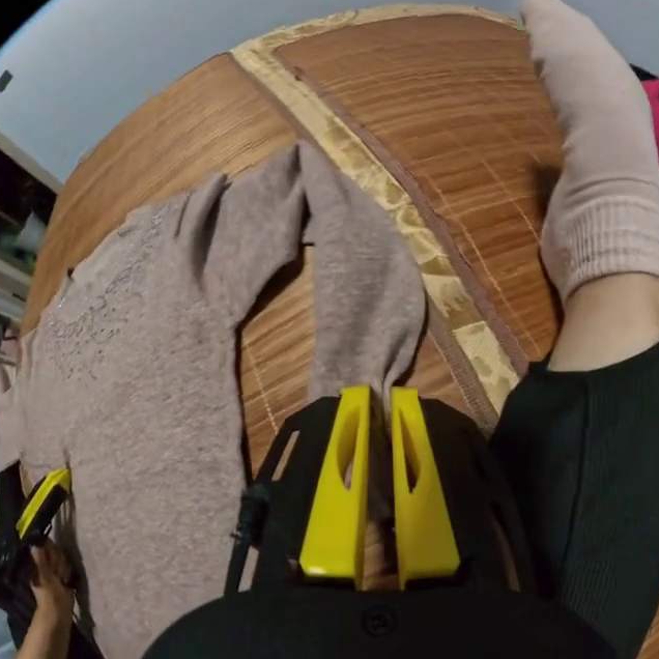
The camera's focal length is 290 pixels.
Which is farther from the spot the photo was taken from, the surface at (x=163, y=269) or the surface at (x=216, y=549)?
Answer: The surface at (x=163, y=269)
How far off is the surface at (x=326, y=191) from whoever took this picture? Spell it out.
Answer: Ten inches
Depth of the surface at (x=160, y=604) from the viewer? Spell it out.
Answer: Seven inches
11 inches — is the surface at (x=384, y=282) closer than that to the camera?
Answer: Yep
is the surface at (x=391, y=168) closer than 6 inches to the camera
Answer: Nope
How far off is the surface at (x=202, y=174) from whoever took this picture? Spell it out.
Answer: Fourteen inches
